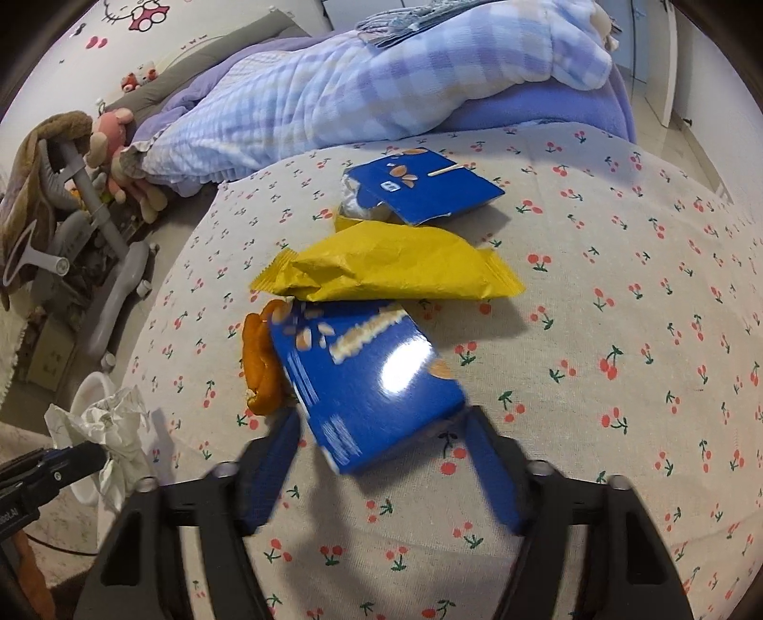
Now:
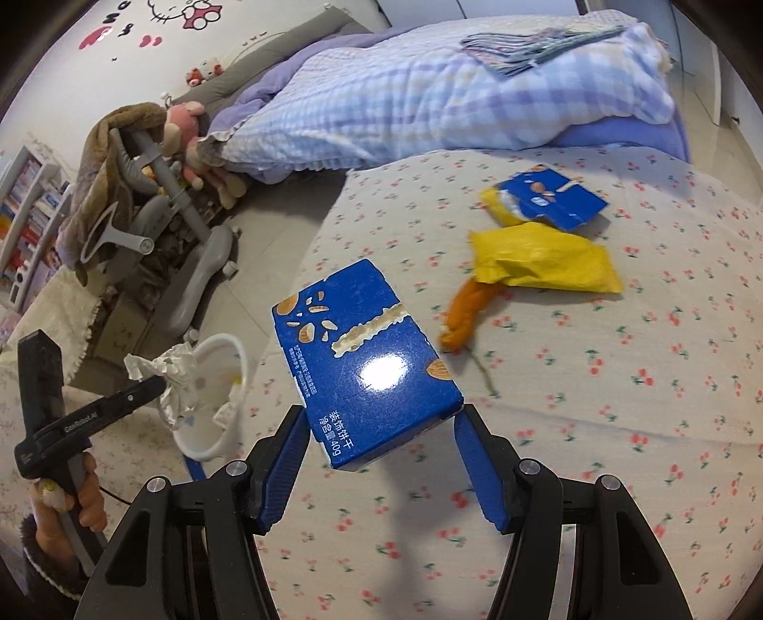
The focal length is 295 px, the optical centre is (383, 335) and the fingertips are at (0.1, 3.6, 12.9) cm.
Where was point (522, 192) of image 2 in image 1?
[370, 177]
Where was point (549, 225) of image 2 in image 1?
[395, 221]
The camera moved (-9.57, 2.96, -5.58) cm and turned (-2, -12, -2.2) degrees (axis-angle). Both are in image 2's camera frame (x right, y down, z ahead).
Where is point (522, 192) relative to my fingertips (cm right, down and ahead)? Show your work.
Match in image 1: (370, 177)
Lens distortion: too large to triangulate
Depth by eye ≈ 22.5 cm
Right of the camera ≈ 12.6 cm
Down from the camera ≈ -13.1 cm
Offset = (right, down, depth) - fingertips = (12.6, -13.1, 22.5) - (0.1, 3.6, 12.9) = (12.5, -16.7, 9.6) cm
Would closing now pinch that exact spot? no
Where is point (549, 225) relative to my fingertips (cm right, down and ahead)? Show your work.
Match in image 1: (395, 221)
Lens distortion: too large to triangulate
Depth by eye ≈ 20.5 cm
Right of the camera ≈ 13.7 cm
Down from the camera ≈ -9.2 cm
Offset = (right, down, depth) - fingertips = (13.7, -9.2, 20.5) - (0.1, 3.6, 12.9) = (13.6, -12.8, 7.6) cm
Would closing now pinch that exact spot? no
